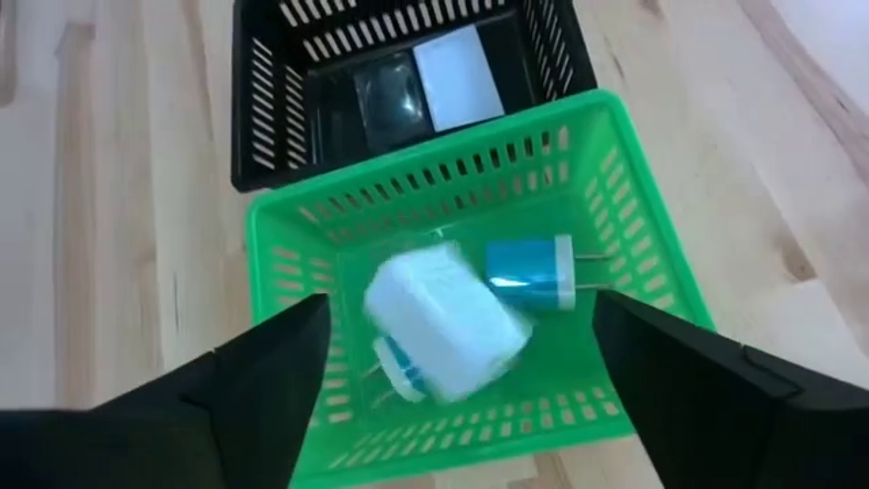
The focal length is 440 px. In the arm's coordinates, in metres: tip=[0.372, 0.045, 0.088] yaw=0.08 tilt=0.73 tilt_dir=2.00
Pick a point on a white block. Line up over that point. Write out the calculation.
White block: at (446, 323)
Spot straight below the gripper: (508, 341)
Offset right in the image: about -0.023 m
Offset up in the image: about 0.007 m
Image right, in the arm's axes = (cos(yaw), sin(yaw)) = (cos(0.08), sin(0.08)) = (0.997, 0.080)
Image up, in the arm's axes = (-sin(yaw), cos(yaw)) = (-0.080, 0.997)
Move = offset right * image right + offset up * image up = -0.023 * (0.997, 0.080) + 0.007 * (-0.080, 0.997) = (-0.023, 0.005) m
New position = tip + move = (0.372, 0.045) + (-0.023, 0.005) = (0.349, 0.050) m
Distance to move = sqrt((-0.023)^2 + 0.005^2) = 0.024 m
Lined up already (within 0.02 m)? 0.024 >= 0.02, so no
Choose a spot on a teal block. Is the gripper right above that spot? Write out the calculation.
Teal block: at (532, 270)
Spot straight below the gripper: (508, 341)
Offset right in the image: about 0.011 m
Offset up in the image: about 0.027 m
Image right, in the arm's axes = (cos(yaw), sin(yaw)) = (cos(0.08), sin(0.08)) = (0.997, 0.080)
Image up, in the arm's axes = (-sin(yaw), cos(yaw)) = (-0.080, 0.997)
Move = offset right * image right + offset up * image up = 0.011 * (0.997, 0.080) + 0.027 * (-0.080, 0.997) = (0.009, 0.028) m
New position = tip + move = (0.372, 0.045) + (0.009, 0.028) = (0.381, 0.073) m
Distance to move = sqrt(0.009^2 + 0.028^2) = 0.029 m
Lined up (within 0.02 m)? 0.029 >= 0.02, so no
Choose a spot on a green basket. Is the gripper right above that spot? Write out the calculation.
Green basket: at (293, 220)
Spot straight below the gripper: (508, 341)
Offset right in the image: about -0.089 m
Offset up in the image: about 0.053 m
Image right, in the arm's axes = (cos(yaw), sin(yaw)) = (cos(0.08), sin(0.08)) = (0.997, 0.080)
Image up, in the arm's axes = (-sin(yaw), cos(yaw)) = (-0.080, 0.997)
Move = offset right * image right + offset up * image up = -0.089 * (0.997, 0.080) + 0.053 * (-0.080, 0.997) = (-0.093, 0.046) m
New position = tip + move = (0.372, 0.045) + (-0.093, 0.046) = (0.279, 0.091) m
Distance to move = sqrt((-0.093)^2 + 0.046^2) = 0.104 m
Lined up (within 0.02 m)? 0.104 >= 0.02, so no
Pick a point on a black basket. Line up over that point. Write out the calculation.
Black basket: at (265, 122)
Spot straight below the gripper: (508, 341)
Offset right in the image: about -0.112 m
Offset up in the image: about 0.107 m
Image right, in the arm's axes = (cos(yaw), sin(yaw)) = (cos(0.08), sin(0.08)) = (0.997, 0.080)
Image up, in the arm's axes = (-sin(yaw), cos(yaw)) = (-0.080, 0.997)
Move = offset right * image right + offset up * image up = -0.112 * (0.997, 0.080) + 0.107 * (-0.080, 0.997) = (-0.120, 0.098) m
New position = tip + move = (0.372, 0.045) + (-0.120, 0.098) = (0.252, 0.143) m
Distance to move = sqrt((-0.120)^2 + 0.098^2) = 0.155 m
Lined up already (within 0.02 m)? 0.155 >= 0.02, so no
